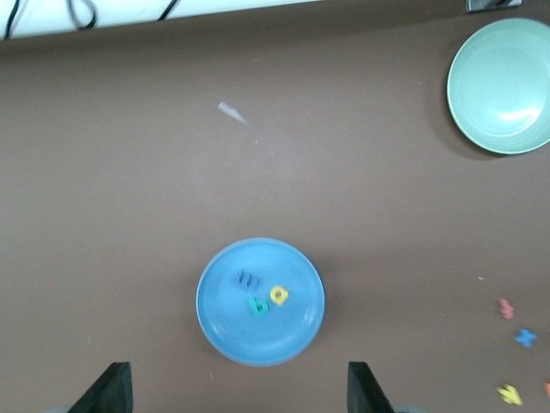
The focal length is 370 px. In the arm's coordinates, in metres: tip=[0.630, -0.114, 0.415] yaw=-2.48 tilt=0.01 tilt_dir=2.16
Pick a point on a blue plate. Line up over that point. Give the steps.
Blue plate: at (271, 341)
Going straight down, the gripper lands at: (258, 245)
Error right in the image ≈ 0.018 m
Error up in the image ≈ -0.155 m
Image right, in the arm's axes = (cos(yaw), sin(yaw)) = (cos(-2.48), sin(-2.48)) = (-0.789, -0.614)
Image up, in the arm's axes = (-sin(yaw), cos(yaw)) = (0.614, -0.789)
Move = error right × image right + error up × image up = 0.018 × (-0.789, -0.614) + (-0.155) × (0.614, -0.789) = (-0.109, 0.111) m
Target = tip + move = (0.630, -0.114) + (-0.109, 0.111) = (0.521, -0.003) m
Distance to move = √((-0.109)² + 0.111²) = 0.156 m
Lined up before the move (within 0.02 m)? 0.156 ≥ 0.02, so no
